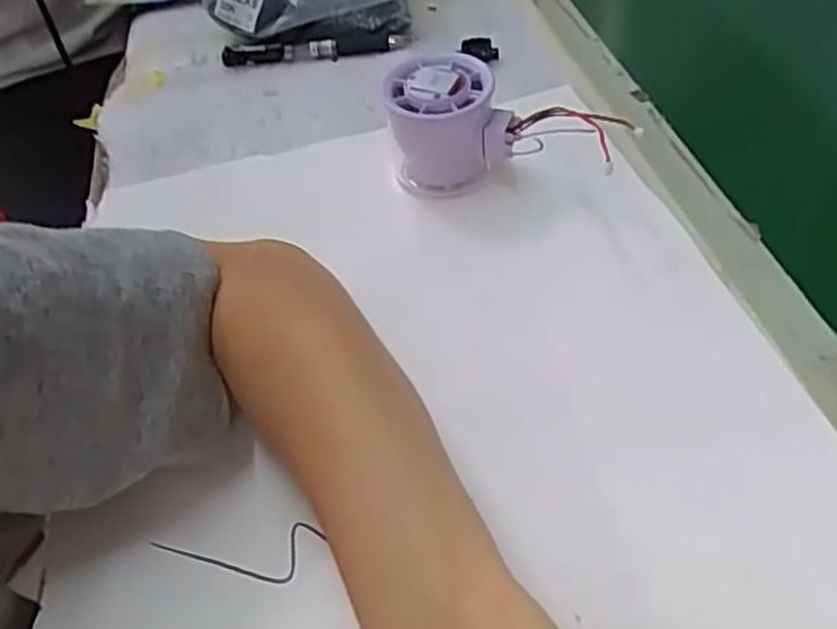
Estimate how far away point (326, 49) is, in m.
0.534
